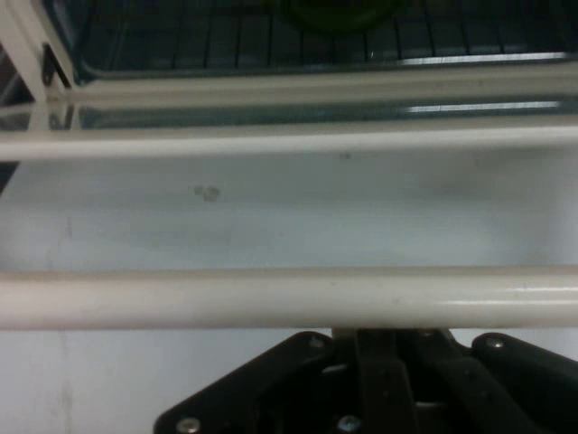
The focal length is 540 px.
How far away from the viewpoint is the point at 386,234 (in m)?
0.365

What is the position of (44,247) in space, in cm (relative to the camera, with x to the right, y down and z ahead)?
(-16.8, 2.1, 37.8)

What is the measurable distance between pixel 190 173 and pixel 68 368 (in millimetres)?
156

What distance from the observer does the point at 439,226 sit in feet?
1.198

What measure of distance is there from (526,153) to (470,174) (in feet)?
0.150

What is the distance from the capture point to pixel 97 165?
41.6 centimetres

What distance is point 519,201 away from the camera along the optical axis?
37.1cm

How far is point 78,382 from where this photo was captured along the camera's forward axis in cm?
32.5

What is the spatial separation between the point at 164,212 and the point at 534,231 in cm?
24.9

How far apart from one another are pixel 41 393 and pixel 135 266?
9.3cm

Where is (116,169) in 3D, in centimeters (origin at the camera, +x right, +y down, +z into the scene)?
(-13.0, -3.5, 41.2)

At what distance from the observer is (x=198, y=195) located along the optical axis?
393 millimetres

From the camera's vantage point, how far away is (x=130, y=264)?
1.202 ft

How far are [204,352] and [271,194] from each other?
0.394ft

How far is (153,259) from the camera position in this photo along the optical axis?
1.204 feet

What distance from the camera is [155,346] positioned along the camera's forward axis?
334 mm

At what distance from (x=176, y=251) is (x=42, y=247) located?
9.3cm

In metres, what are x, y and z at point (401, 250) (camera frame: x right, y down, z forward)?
(0.073, 0.023, 0.357)
